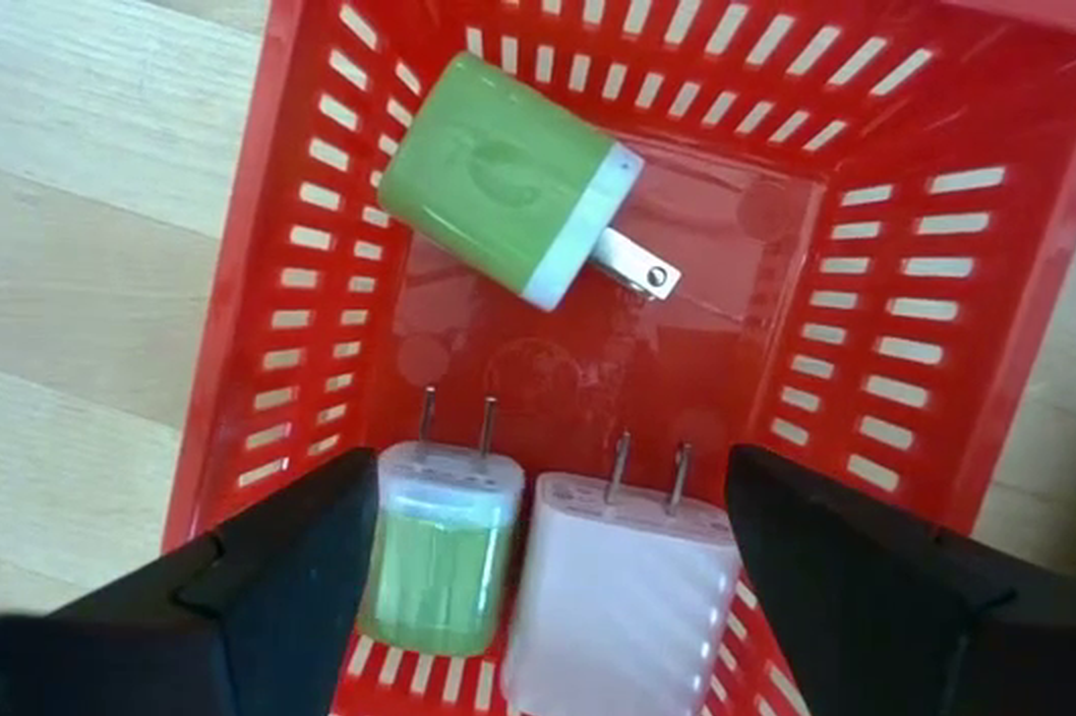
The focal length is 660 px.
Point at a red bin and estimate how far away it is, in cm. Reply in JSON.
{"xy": [1070, 123], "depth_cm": 8.5}
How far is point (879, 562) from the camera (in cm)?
7.0
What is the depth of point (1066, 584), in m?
0.062
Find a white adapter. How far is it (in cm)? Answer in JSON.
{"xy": [623, 592], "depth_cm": 12.0}
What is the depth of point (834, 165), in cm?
13.6
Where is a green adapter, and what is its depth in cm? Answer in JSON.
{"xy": [505, 175], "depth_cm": 11.0}
